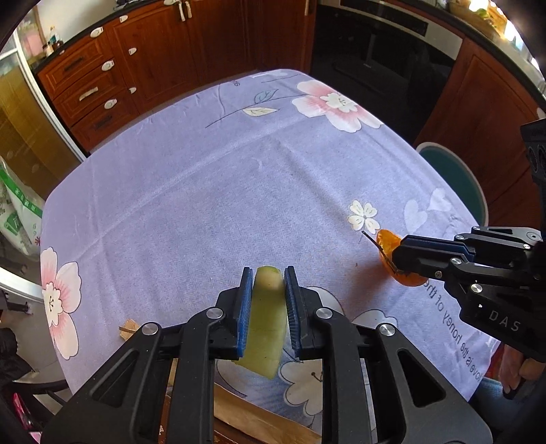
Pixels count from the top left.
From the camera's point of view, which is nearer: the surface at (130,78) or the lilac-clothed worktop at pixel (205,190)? The lilac-clothed worktop at pixel (205,190), I think.
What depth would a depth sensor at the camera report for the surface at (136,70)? Roughly 73.1 centimetres from the viewpoint.
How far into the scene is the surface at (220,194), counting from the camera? Somewhere near 21.4 centimetres.
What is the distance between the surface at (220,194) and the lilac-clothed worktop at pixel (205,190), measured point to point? Approximately 1.8 centimetres.
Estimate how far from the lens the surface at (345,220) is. Its depth is about 19.8 centimetres.
